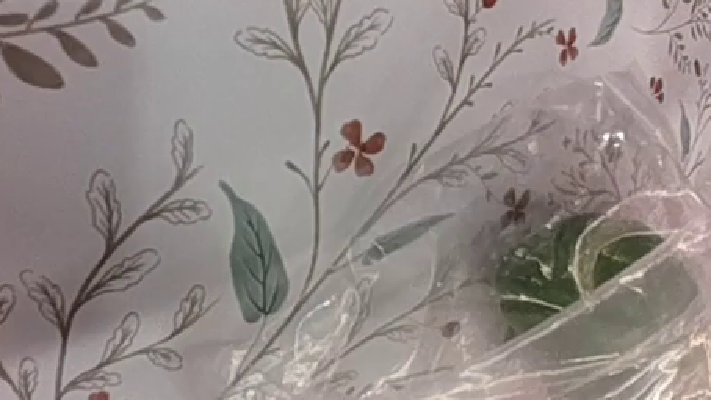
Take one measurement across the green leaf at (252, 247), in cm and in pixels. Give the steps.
Actual size ≈ 1.0 cm
Opposite edges: (230, 254), (274, 241)
Size in the image = √((274 - 230)² + (254 - 241)²) = 46 px
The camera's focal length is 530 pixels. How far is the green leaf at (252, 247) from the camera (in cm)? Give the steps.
Depth = focal length × actual size / size in the image = 530 × 1.0 / 46 = 11.5 cm
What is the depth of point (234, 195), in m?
0.115
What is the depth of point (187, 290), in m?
0.114
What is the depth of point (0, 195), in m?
0.093
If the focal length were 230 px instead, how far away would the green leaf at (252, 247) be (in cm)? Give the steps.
Depth = focal length × actual size / size in the image = 230 × 1.0 / 46 = 5.0 cm
